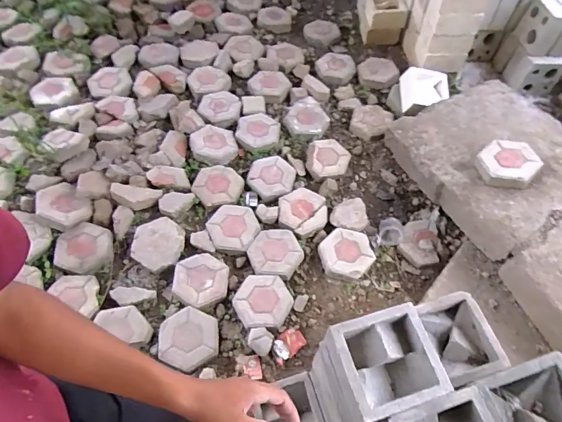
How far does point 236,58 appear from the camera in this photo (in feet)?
6.72

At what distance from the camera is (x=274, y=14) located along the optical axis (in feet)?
7.52

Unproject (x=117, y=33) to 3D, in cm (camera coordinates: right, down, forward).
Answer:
(-86.1, -93.4, 214.1)

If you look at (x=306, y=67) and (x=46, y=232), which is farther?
(x=306, y=67)

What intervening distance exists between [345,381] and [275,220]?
88.9 cm

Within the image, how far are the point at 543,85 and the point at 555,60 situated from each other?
134mm

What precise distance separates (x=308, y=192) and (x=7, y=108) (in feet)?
4.53

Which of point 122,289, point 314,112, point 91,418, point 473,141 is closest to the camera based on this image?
point 91,418

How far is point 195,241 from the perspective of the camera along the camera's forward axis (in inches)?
62.54

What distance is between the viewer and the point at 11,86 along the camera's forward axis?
1.91 metres

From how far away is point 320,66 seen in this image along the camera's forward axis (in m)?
2.16

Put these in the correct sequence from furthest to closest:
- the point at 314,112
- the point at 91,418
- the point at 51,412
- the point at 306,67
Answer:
the point at 306,67, the point at 314,112, the point at 91,418, the point at 51,412

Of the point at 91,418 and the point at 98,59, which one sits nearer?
the point at 91,418

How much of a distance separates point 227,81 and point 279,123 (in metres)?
0.34

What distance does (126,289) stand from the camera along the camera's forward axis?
4.843 ft

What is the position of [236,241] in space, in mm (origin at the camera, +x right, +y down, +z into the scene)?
(-173, 119, 1584)

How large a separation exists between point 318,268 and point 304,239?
4.99 inches

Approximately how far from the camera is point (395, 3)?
2.25m

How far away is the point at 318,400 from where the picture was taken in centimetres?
124.5

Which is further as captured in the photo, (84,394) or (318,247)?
(318,247)

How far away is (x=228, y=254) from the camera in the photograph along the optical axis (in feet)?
5.24

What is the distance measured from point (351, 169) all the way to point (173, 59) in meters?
1.05

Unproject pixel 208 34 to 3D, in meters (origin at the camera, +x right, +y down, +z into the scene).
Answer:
(-0.385, -0.932, 2.143)
